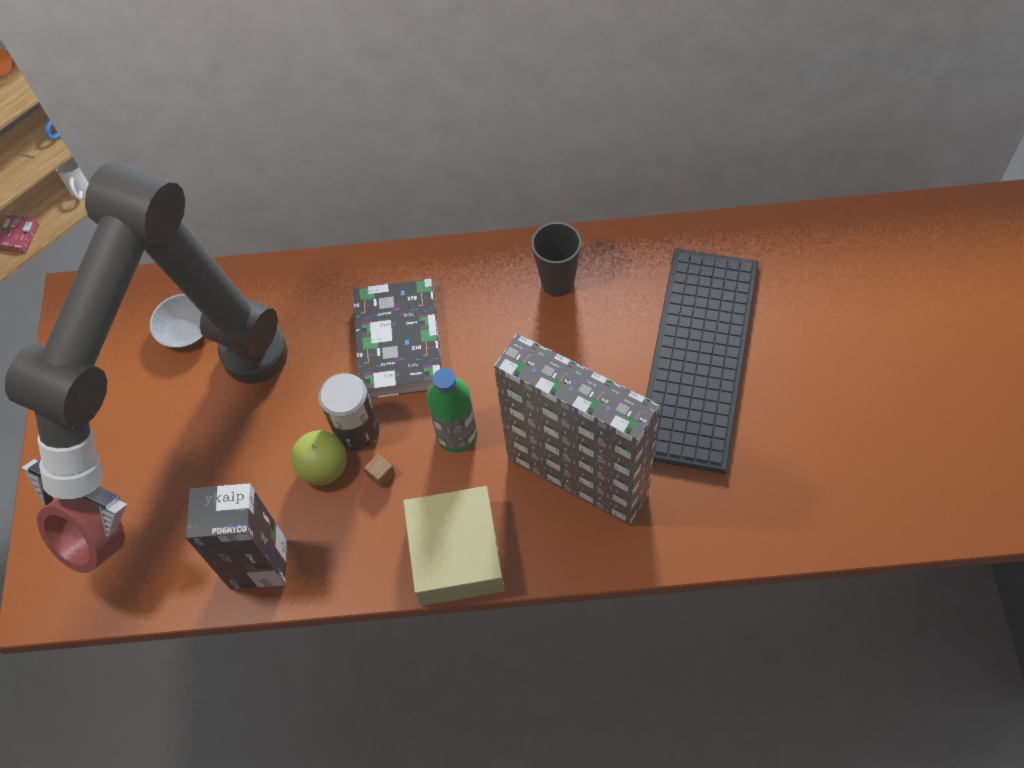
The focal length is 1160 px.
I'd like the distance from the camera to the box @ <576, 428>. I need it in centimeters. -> 142 cm.
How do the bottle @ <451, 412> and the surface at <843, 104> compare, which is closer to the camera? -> The bottle @ <451, 412>.
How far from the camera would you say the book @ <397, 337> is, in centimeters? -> 172 cm.
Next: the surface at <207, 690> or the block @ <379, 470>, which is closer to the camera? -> The block @ <379, 470>.
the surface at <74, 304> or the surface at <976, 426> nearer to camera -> The surface at <74, 304>.
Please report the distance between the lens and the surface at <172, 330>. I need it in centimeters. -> 179 cm.
